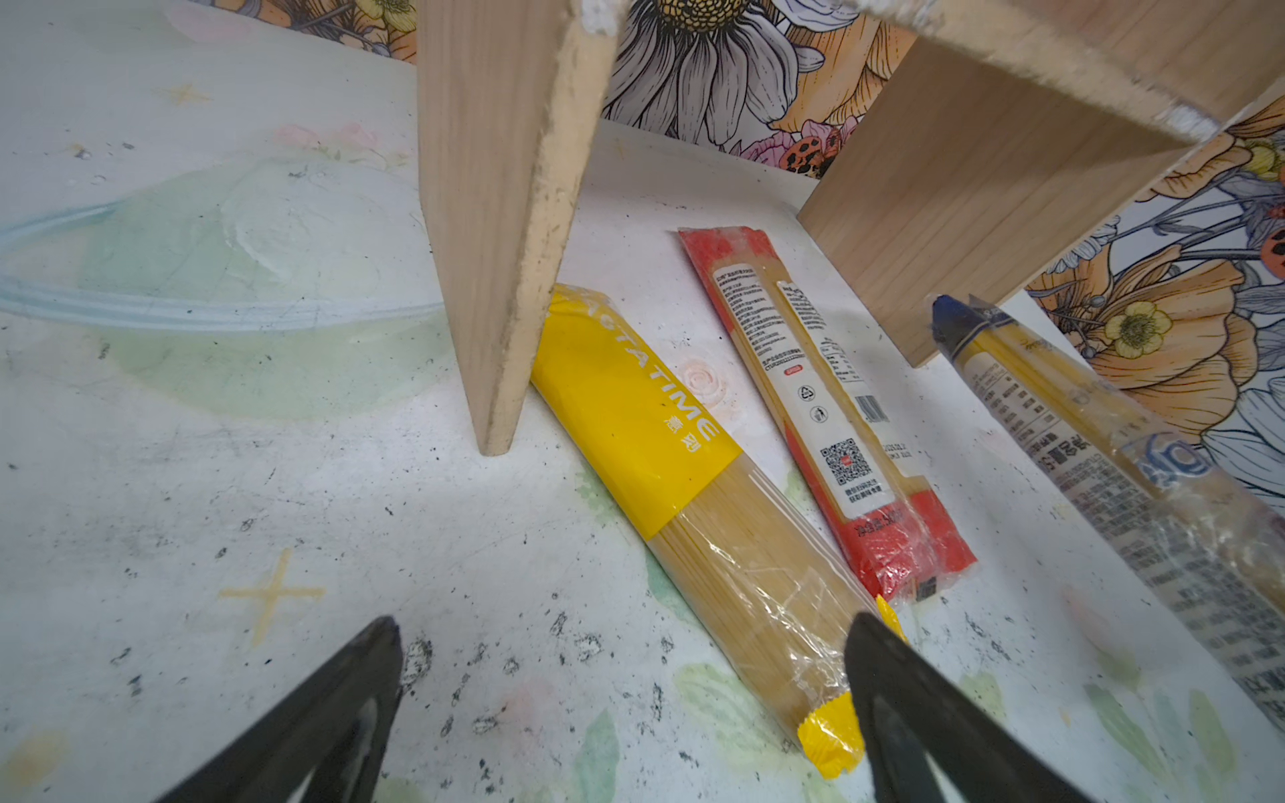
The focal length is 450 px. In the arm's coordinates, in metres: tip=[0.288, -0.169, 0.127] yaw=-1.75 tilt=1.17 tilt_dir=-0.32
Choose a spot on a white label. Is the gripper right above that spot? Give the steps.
White label: pixel (845, 466)
Where the gripper would land: (527, 710)
Offset right in the image ≈ 0.175 m
Offset up in the image ≈ 0.118 m
Image right, in the arm's axes = (cos(yaw), sin(yaw)) = (cos(-1.75), sin(-1.75)) = (-0.178, -0.984)
Image up, in the arm's axes = (-sin(yaw), cos(yaw)) = (0.984, -0.178)
Move = offset right · image right + offset up · image up = 0.175 · (-0.178, -0.984) + 0.118 · (0.984, -0.178) = (0.085, -0.193) m
Goal = tip + move = (0.288, -0.169) + (0.085, -0.193) = (0.373, -0.362) m
Length of the move = √(0.085² + (-0.193)²) = 0.211 m
Lined up (within 0.02 m)? 0.211 ≥ 0.02, so no
